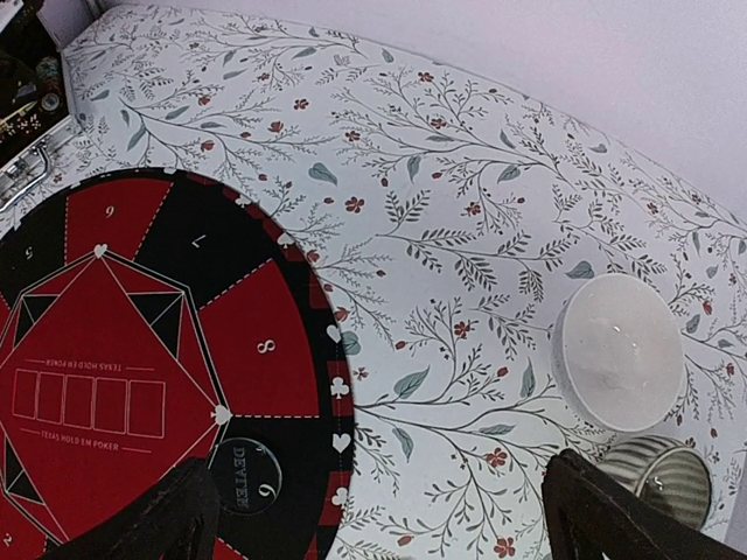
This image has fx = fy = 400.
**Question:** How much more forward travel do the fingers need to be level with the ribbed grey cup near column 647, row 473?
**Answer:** 2.5 inches

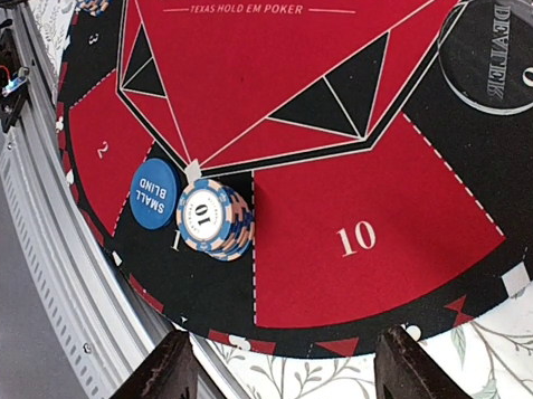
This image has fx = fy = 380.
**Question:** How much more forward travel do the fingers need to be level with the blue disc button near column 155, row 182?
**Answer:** 6.0 inches

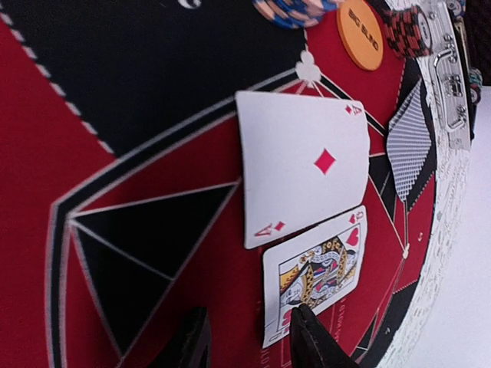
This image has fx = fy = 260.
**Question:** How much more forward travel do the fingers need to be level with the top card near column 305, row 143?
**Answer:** 1.8 inches

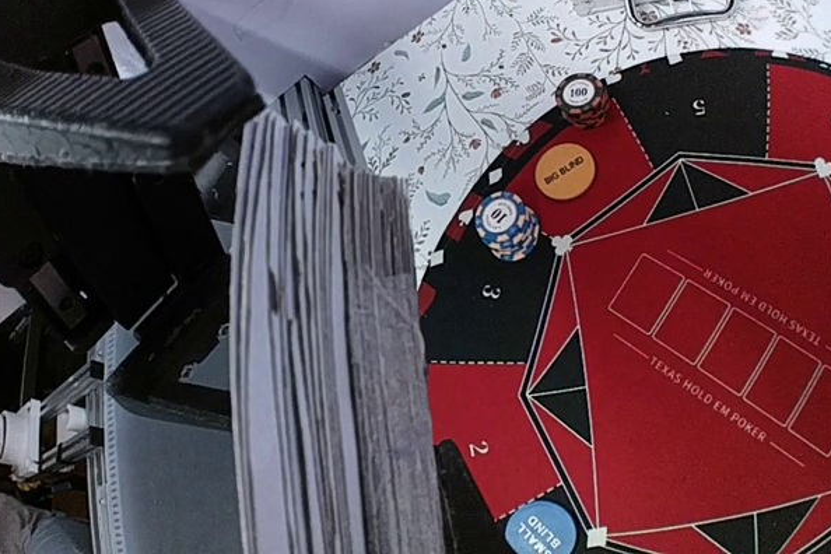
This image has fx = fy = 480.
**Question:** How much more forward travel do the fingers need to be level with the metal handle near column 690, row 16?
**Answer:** 12.4 inches

